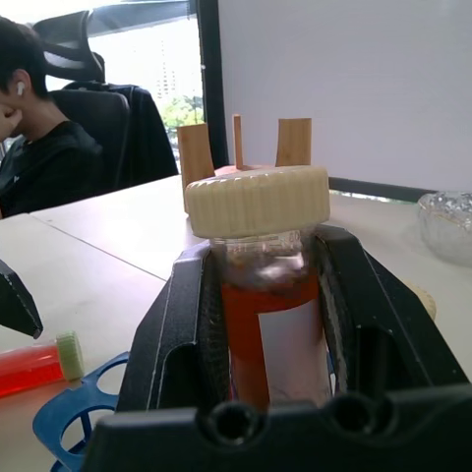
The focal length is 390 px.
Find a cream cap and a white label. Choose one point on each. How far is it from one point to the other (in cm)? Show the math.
Cream cap: pixel (260, 202), depth ≈ 7.8 cm
White label: pixel (293, 334), depth ≈ 8.8 cm
Gap across the image ≈ 3.1 cm
Depth gap = 8.8 − 7.8 = 1.0 cm
Total distance = √(gap across the image² + depth gap²) = √(3.1² + 1.0²) = 3.3 cm
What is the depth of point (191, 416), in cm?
5.9
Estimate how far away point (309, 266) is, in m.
0.09
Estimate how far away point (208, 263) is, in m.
0.09
